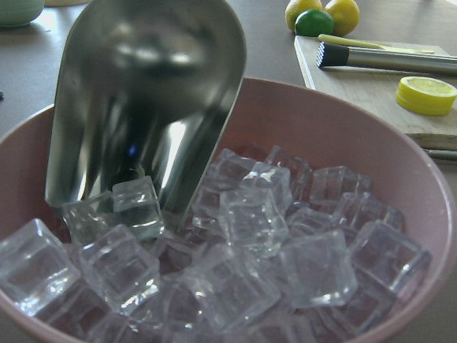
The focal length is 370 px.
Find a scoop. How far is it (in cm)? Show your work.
Location: (151, 70)
Edge pixels: (55, 96), (227, 116)
Apparent span = sqrt((227 - 55)^2 + (116 - 96)^2) = 173 px
True span ≈ 9.5 cm
Distance = focal length * true span / apparent span = 370 * 9.5 / 173 = 20.3 cm
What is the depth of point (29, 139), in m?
0.190
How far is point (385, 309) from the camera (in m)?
0.133
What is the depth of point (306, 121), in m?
0.232
